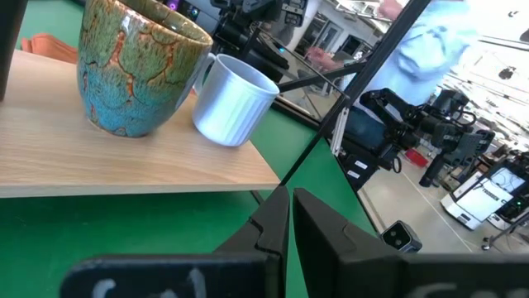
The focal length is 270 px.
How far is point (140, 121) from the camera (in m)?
0.253
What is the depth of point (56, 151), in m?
0.202
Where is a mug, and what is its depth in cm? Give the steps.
Position in the image: (136, 70)
Edge pixels: (77, 66), (199, 70)
Apparent size = √((199 - 77)² + (70 - 66)²) = 122 px
Actual size ≈ 10.2 cm
Depth = focal length · actual size / apparent size = 270 · 10.2 / 122 = 22.6 cm
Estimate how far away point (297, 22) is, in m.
0.551
